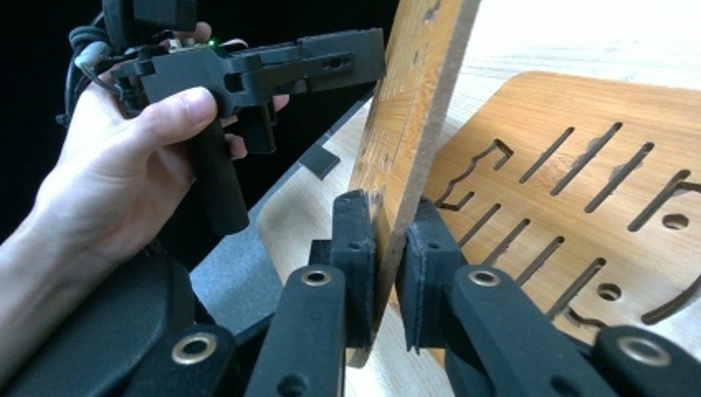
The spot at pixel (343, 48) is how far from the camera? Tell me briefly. The spot at pixel (343, 48) is at a depth of 16.9cm.
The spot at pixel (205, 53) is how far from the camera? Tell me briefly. The spot at pixel (205, 53) is at a depth of 15.2cm.
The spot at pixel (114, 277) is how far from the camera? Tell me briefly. The spot at pixel (114, 277) is at a depth of 19.6cm.
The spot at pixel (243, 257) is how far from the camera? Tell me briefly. The spot at pixel (243, 257) is at a depth of 143.3cm.
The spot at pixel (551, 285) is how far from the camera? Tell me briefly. The spot at pixel (551, 285) is at a depth of 12.4cm.
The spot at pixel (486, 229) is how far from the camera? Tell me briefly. The spot at pixel (486, 229) is at a depth of 15.2cm.
